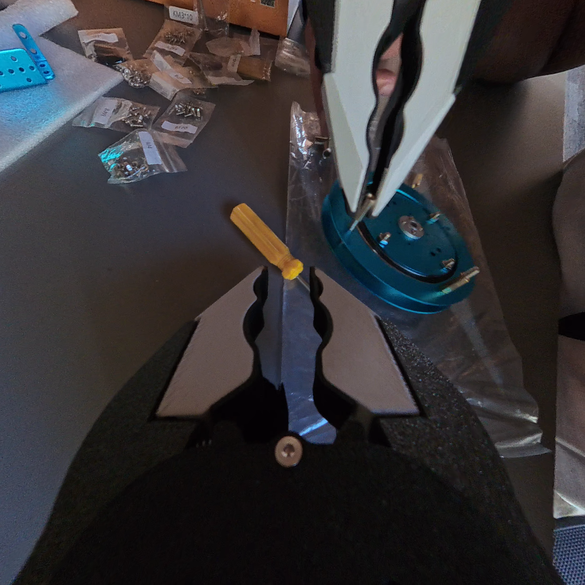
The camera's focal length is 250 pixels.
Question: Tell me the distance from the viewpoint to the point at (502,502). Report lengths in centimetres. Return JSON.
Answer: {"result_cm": 4.8}

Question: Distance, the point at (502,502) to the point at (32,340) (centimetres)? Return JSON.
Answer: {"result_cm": 21.7}

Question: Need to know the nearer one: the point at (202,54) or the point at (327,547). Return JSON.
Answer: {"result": "point at (327,547)"}

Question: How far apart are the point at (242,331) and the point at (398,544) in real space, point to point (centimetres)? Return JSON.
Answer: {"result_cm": 6.6}

